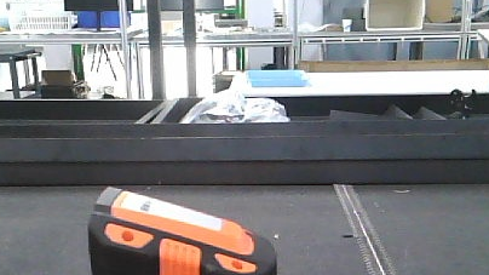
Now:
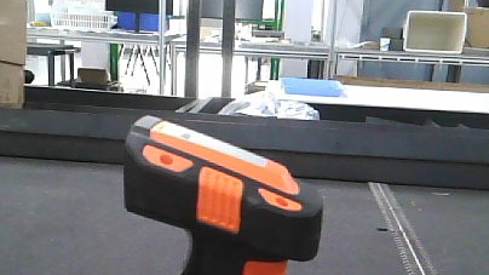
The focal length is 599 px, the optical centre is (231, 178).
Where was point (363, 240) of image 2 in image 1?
[330, 249]
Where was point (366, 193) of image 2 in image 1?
[331, 197]
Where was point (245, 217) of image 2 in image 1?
out of view
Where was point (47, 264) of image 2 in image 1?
out of view
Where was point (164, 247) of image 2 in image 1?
out of view
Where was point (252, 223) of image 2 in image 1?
out of view
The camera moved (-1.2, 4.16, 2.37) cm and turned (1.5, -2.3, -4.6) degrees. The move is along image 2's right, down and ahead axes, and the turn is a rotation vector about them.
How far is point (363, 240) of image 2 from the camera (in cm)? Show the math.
In image 1: (330, 249)
Lens distortion: small
Without the rotation = (330, 249) rotated by (-1.5, 2.3, 4.6) degrees = (349, 274)
Shift in y = 274 − 240 = 34 px
Pixels from centre = 274 − 178 = 96 px
Depth = (focal length × move down − pixels from centre × move ahead) / shift = (599 × 4.16 − 96 × 2.37) / 34 = (2491.84 − 227.52) / 34 = 2264.32 / 34 = 66.6 cm
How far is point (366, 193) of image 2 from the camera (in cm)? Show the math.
In image 1: (331, 197)
Lens distortion: small
Without the rotation = (331, 197) rotated by (-1.5, 2.3, 4.6) degrees = (354, 222)
Shift in y = 222 − 193 = 29 px
Pixels from centre = 222 − 178 = 44 px
Depth = (focal length × move down − pixels from centre × move ahead) / shift = (599 × 4.16 − 44 × 2.37) / 29 = (2491.84 − 104.28) / 29 = 2387.56 / 29 = 82.3 cm
